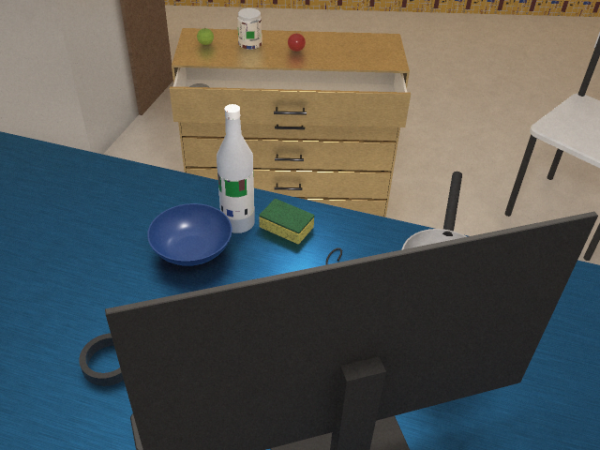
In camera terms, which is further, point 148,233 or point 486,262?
point 148,233

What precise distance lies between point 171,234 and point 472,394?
0.721 m

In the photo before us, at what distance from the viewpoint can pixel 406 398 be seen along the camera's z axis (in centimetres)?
96.2

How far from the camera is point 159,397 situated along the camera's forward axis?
776 millimetres

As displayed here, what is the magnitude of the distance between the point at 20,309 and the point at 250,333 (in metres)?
0.707

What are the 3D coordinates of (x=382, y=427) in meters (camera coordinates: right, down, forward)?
(0.140, 0.341, 1.078)

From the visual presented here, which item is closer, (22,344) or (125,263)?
(22,344)

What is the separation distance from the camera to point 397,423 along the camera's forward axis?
1086mm

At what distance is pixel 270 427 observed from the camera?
90.1cm

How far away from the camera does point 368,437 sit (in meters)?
0.952

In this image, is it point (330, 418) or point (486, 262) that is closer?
point (486, 262)

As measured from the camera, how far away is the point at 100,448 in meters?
1.046

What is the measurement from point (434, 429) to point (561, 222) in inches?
18.79

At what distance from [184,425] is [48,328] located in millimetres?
512

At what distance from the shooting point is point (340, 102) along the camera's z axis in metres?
2.217

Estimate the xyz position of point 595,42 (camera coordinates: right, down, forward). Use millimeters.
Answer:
(1207, -744, 2610)

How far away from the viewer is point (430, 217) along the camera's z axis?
2.843 m
